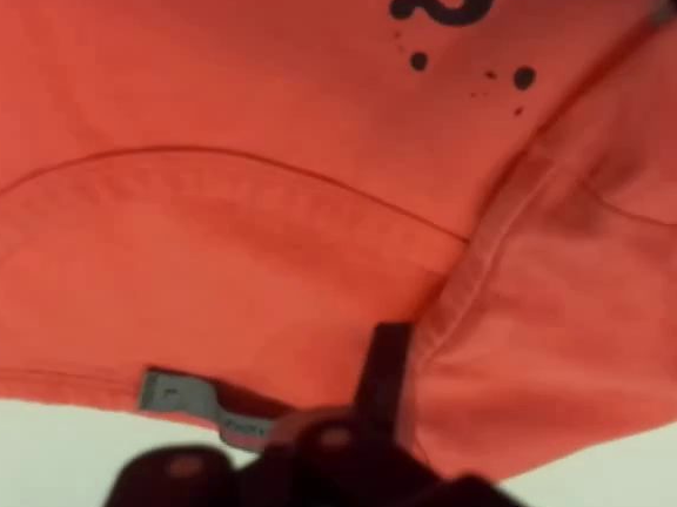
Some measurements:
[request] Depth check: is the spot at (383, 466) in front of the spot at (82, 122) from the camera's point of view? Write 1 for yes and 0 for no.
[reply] 1
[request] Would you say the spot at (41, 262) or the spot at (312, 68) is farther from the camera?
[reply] The spot at (41, 262)
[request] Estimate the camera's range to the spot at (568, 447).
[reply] ~22.5 cm
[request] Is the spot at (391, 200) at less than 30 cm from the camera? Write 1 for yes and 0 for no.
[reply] 1
